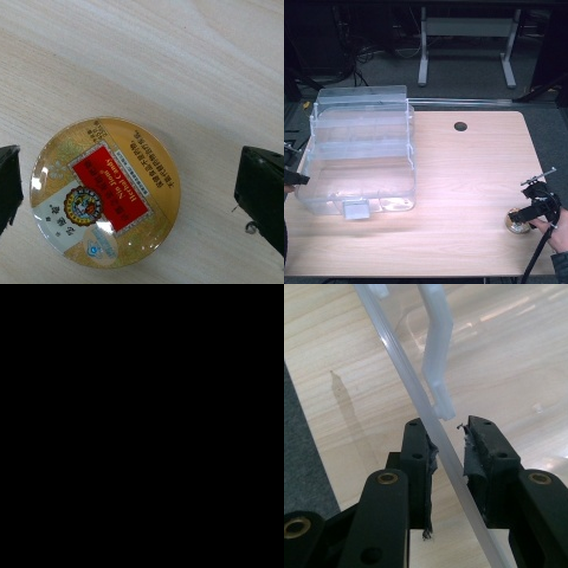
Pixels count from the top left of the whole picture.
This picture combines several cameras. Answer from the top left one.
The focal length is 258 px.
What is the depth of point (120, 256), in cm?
11.9
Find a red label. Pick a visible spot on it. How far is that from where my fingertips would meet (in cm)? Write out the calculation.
Where the fingertips would meet: at (126, 161), depth ~ 11.2 cm
Red label: at (104, 193), depth ~ 12.1 cm
Ahead = object depth - fingertip depth = 12.1 - 11.2 = 0.9 cm
Right of the fingertips ~ -0.9 cm
Down from the fingertips ~ 1.6 cm
Total distance = sqrt(ahead**2 + right**2 + down**2) = sqrt(0.9**2 + (-0.9)**2 + 1.6**2) = 2.0 cm
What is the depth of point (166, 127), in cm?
14.3
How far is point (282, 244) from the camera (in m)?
0.073
